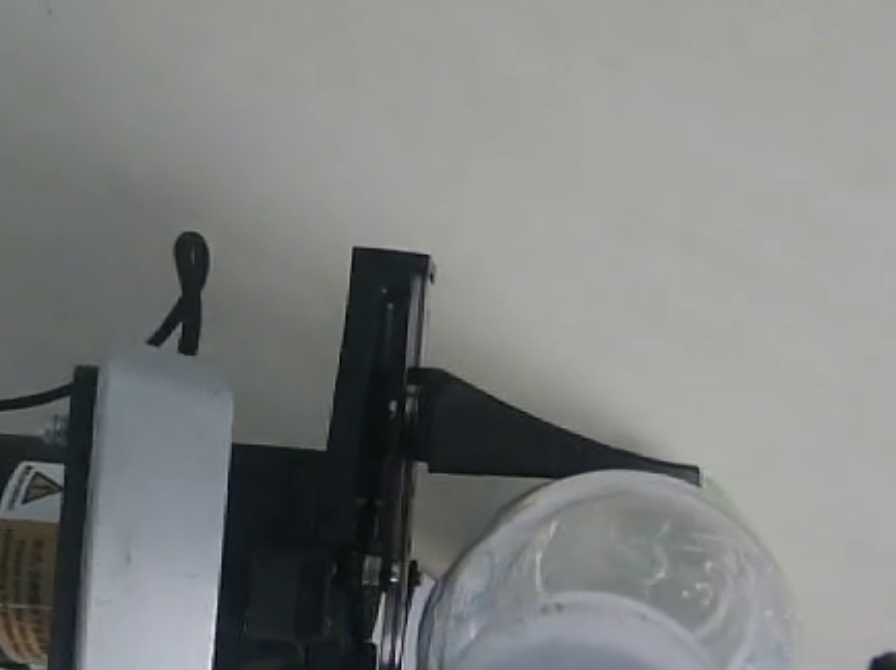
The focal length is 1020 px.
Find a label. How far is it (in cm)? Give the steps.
Location: (23, 549)
Edges: (13, 659), (31, 461)
Apparent span = sqrt((31 - 13)^2 + (659 - 461)^2) = 199 px
Actual span ≈ 4.7 cm
Depth = focal length * actual span / apparent span = 1020 * 4.7 / 199 = 24.1 cm
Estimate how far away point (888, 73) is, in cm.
35.6
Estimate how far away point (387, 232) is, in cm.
37.4
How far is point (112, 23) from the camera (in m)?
0.395
